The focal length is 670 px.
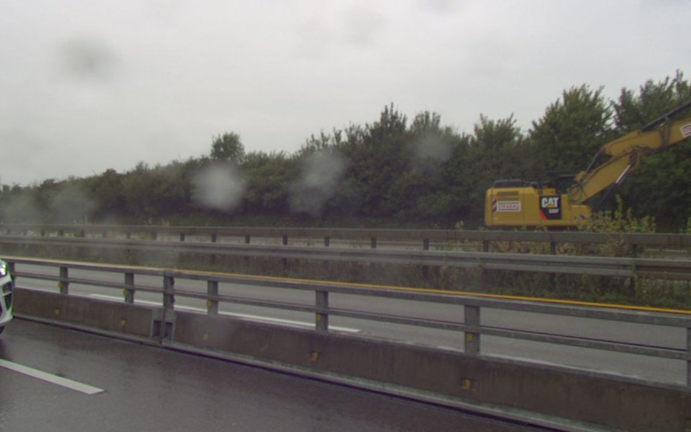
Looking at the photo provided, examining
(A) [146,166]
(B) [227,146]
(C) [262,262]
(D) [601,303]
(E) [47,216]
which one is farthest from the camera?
(E) [47,216]

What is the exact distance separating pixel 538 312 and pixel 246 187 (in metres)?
42.9

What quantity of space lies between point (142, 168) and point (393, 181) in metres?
32.2

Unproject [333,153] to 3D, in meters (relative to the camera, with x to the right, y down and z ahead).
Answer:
(-0.89, -4.37, 48.11)

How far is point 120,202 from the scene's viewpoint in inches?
2469

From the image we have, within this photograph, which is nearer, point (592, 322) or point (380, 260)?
point (592, 322)

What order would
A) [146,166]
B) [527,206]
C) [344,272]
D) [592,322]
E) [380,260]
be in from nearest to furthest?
[592,322] → [380,260] → [344,272] → [527,206] → [146,166]

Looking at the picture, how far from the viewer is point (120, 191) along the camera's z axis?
62481 mm

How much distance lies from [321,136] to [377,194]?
7402 millimetres

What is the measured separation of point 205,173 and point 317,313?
1881 inches

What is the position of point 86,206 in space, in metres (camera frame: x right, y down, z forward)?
(-25.70, -0.92, 64.10)

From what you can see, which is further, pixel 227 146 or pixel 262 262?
pixel 227 146

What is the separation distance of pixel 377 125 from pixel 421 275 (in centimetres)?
3143

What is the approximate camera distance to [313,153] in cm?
4867

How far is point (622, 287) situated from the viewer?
12.4 m

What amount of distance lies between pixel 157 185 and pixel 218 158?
6.97 metres

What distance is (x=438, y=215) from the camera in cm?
4083

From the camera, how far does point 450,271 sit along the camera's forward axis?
1412 cm

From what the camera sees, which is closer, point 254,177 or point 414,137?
point 414,137

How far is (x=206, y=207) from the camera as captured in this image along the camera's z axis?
55369 mm

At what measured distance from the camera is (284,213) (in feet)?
163

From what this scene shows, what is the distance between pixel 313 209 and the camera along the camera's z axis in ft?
159

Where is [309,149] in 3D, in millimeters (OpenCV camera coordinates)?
(-2665, -4658, 48011)
